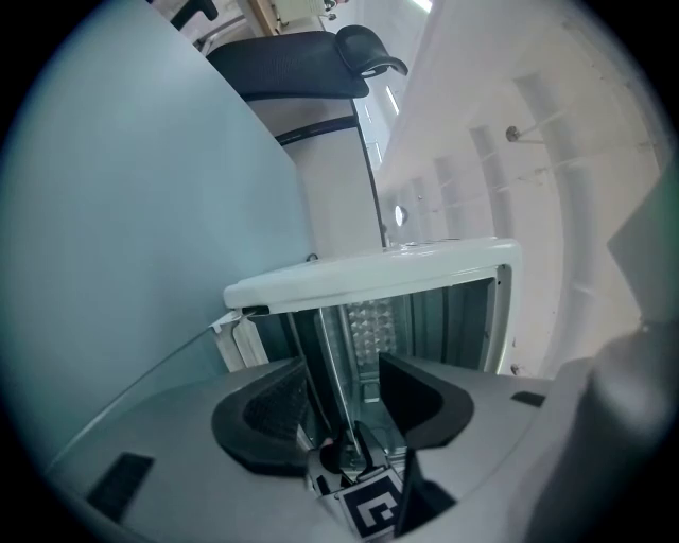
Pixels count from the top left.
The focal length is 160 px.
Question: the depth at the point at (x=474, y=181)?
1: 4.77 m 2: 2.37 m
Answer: 2

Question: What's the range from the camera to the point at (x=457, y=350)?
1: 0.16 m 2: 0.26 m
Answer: 1

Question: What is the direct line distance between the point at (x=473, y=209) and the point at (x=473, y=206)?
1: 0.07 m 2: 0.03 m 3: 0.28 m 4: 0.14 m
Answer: 1

